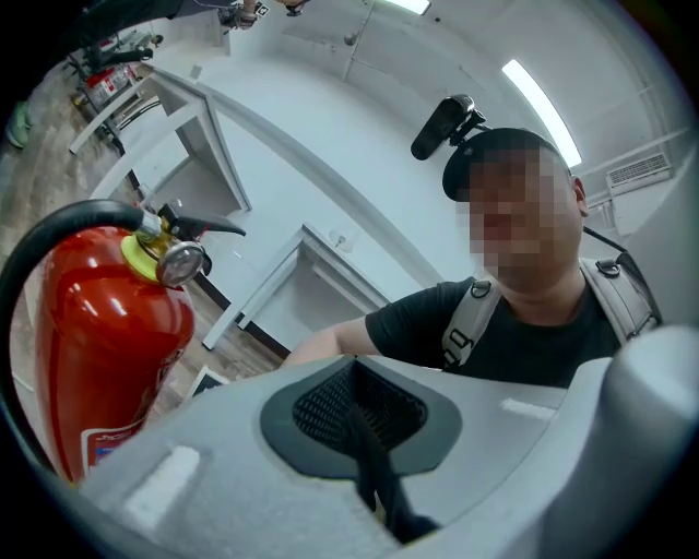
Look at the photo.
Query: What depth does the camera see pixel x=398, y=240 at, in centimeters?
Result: 152.8 cm
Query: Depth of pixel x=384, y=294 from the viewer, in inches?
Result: 32.0 in
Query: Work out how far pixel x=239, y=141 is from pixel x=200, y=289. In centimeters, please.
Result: 149.7 cm
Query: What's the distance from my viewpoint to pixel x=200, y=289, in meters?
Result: 0.958 m
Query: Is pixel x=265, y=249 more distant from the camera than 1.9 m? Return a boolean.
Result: False
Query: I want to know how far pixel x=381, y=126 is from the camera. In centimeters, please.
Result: 161.7 cm
